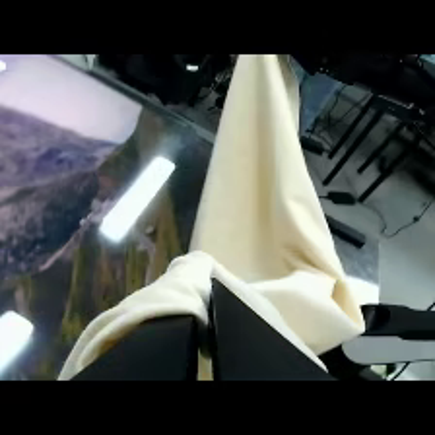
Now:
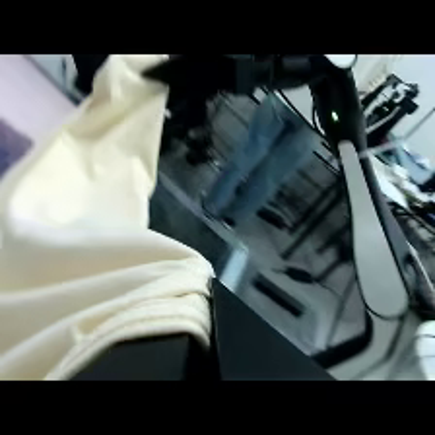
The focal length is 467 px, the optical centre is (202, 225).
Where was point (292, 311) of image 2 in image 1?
[354, 243]
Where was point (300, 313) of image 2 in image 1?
[362, 245]
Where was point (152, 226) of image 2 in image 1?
hidden
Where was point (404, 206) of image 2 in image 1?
out of view
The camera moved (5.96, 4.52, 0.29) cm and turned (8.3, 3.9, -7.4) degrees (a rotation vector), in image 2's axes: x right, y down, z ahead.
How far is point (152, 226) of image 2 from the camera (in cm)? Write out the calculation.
In image 1: hidden, so can't triangulate
Estimated depth ≈ 109.3 cm
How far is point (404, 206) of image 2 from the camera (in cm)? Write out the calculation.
In image 1: out of view, so can't triangulate
Estimated depth ≈ 254.3 cm
